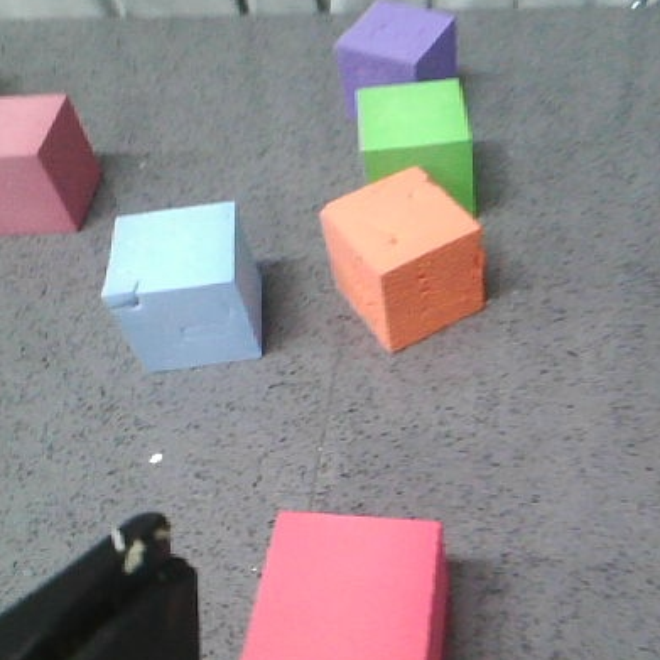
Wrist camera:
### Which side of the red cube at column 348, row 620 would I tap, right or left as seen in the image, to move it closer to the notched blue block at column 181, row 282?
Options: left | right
right

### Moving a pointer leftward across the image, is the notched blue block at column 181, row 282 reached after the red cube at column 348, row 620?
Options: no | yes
yes

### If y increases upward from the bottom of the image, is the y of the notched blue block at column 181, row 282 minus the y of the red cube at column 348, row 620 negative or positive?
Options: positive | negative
positive

